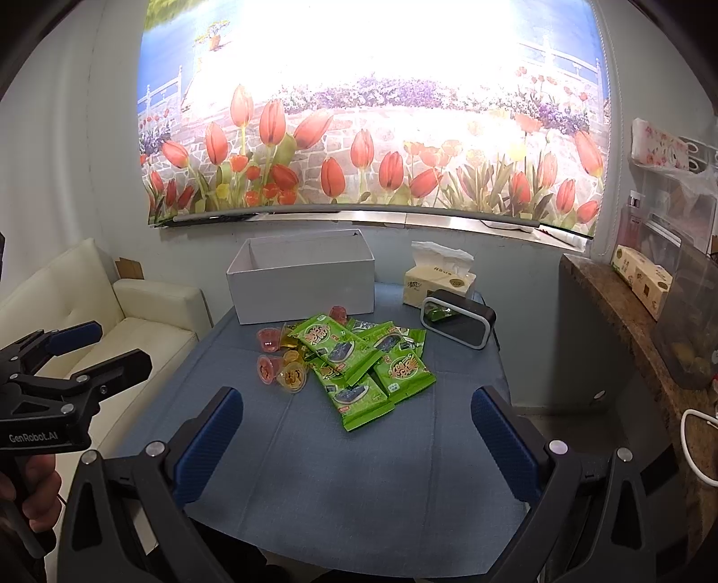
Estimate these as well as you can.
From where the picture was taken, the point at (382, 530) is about 230 mm away.
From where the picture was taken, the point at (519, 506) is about 226 mm away.
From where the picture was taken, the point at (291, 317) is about 556 mm away.
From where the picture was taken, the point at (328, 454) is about 315 mm away.
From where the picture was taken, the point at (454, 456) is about 303 mm away.
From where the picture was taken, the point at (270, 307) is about 535 mm away.
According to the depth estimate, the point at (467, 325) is 465 mm from the camera.
